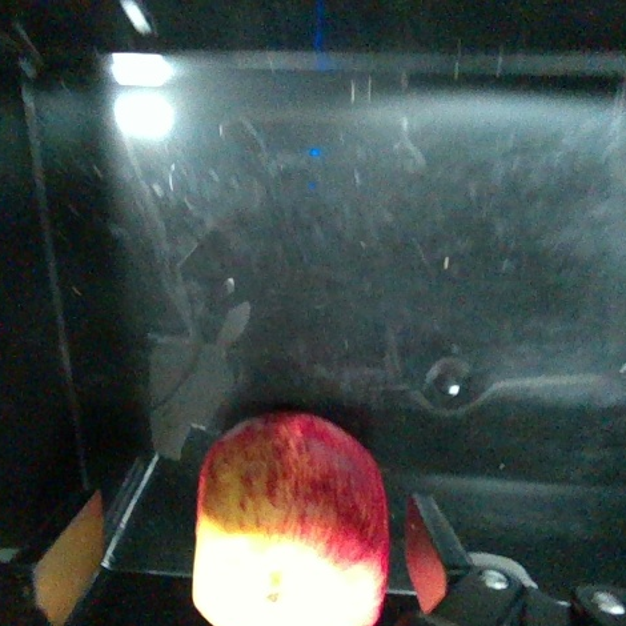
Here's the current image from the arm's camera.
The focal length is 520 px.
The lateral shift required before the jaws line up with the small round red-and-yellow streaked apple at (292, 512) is 1.2 cm right.
